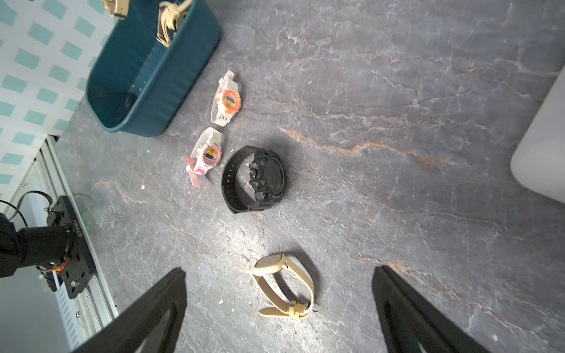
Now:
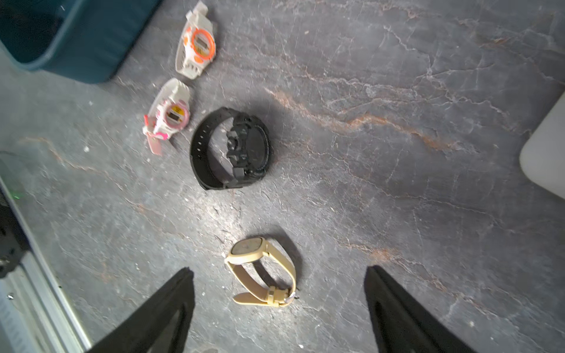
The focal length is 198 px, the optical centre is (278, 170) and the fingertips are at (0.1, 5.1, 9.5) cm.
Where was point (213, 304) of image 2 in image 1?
[241, 319]
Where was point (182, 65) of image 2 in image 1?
[216, 117]
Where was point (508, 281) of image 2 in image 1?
[525, 291]
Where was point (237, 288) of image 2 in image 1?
[262, 304]
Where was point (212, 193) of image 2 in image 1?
[239, 217]
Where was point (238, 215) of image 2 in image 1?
[261, 235]
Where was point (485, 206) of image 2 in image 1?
[487, 215]
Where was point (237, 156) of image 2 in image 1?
[257, 182]
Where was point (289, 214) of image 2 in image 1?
[305, 231]
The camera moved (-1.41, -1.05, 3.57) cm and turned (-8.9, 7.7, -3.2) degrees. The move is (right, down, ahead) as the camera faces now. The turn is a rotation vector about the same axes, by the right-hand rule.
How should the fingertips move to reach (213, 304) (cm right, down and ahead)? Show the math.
Match in image 1: (241, 319)
Lens distortion: small
Corrected for the turn = (241, 319) rotated by (8.9, -7.7, 3.2) degrees = (211, 277)
Disparity in y = 277 - 304 = -27 px
Pixels from centre = 277 - 170 = 107 px
Depth = (focal length * move down - pixels from centre * move ahead) / disparity = (198 * (-1.05) - 107 * 3.57) / (-27) = (-207.9 - 381.99) / (-27) = -589.89 / (-27) = 21.8 cm
Right of the camera ≈ -7.2 cm
Down from the camera ≈ 13.7 cm
From the fingertips = (right, down, depth) - fingertips = (-7.2, 13.7, 21.8) - (0.1, 5.1, 9.5) = (-7.3, 8.6, 12.3) cm
If I closed now, would that point be between the fingertips? no
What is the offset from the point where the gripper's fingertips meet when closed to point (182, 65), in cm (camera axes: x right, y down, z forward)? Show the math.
Match in image 1: (216, 117)
Lens distortion: small
Corrected for the turn = (216, 117) rotated by (8.9, -7.7, 3.2) degrees = (185, 74)
Disparity in y = 74 - 65 = 9 px, too small to triangulate
Depth ≈ 20.8 cm
Right of the camera ≈ -10.1 cm
Down from the camera ≈ -10.3 cm
From the fingertips = (right, down, depth) - fingertips = (-10.1, -10.3, 20.8) - (0.1, 5.1, 9.5) = (-10.2, -15.4, 11.3) cm
If I closed now, would that point be between the fingertips? no
